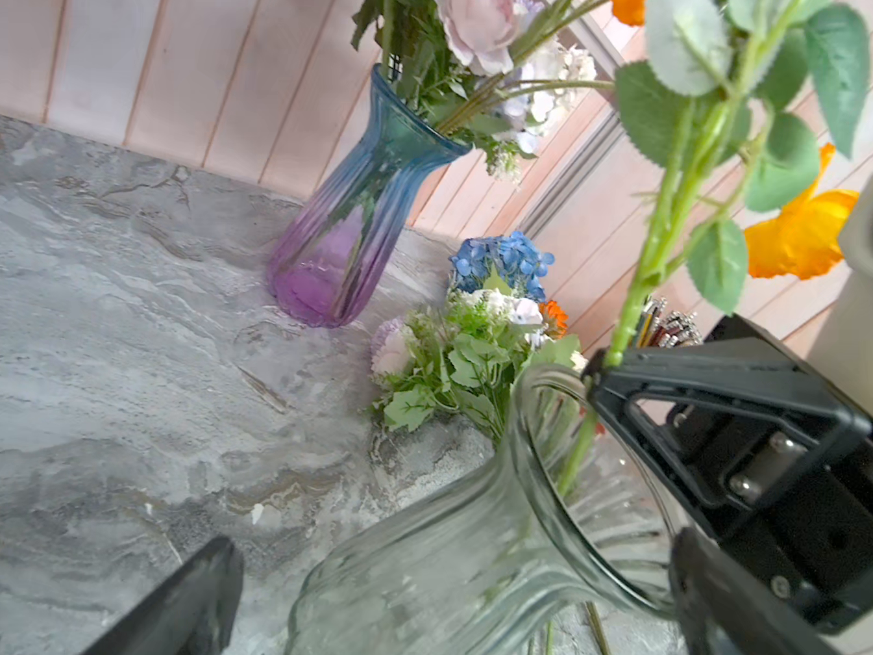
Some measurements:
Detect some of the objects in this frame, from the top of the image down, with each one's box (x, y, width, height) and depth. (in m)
white flower: [522, 39, 42, 84]; 0.305 m
white flower: [561, 47, 35, 34]; 0.326 m
clear glass vase: [267, 66, 203, 262]; 0.397 m
blue hydrangea flower: [450, 231, 104, 72]; 0.605 m
flower bouquet: [371, 233, 215, 212]; 0.405 m
white flower: [484, 289, 32, 31]; 0.409 m
white flower: [508, 298, 35, 28]; 0.452 m
white flower: [371, 324, 44, 53]; 0.392 m

